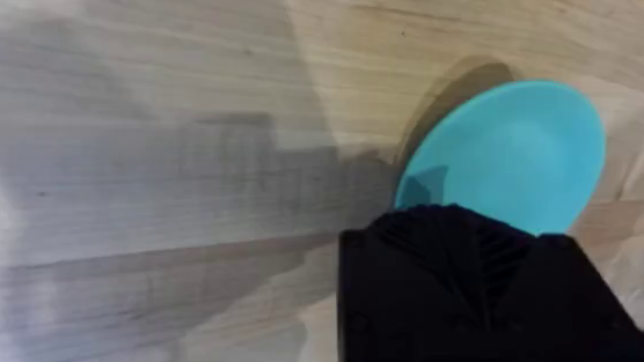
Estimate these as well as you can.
Distance from pixel 141,303 to pixel 110,294?
A. 12 millimetres
B. 22 millimetres
=> A
the camera and pixel 141,303 less than 93 millimetres apart?
A. Yes
B. No
=> B
Tell me how far into the scene pixel 46,267 sits, measured from the camera.
A. 212 millimetres
B. 592 millimetres
C. 354 millimetres
D. 127 millimetres
=> D
How far off is pixel 110,294 from whoever took this picture?
A. 67 millimetres
B. 141 millimetres
=> B
Which is further off, pixel 330,288 or pixel 629,268?
A. pixel 330,288
B. pixel 629,268
=> B
Camera-to-pixel 297,290 range?
A. 92 millimetres
B. 189 millimetres
=> B
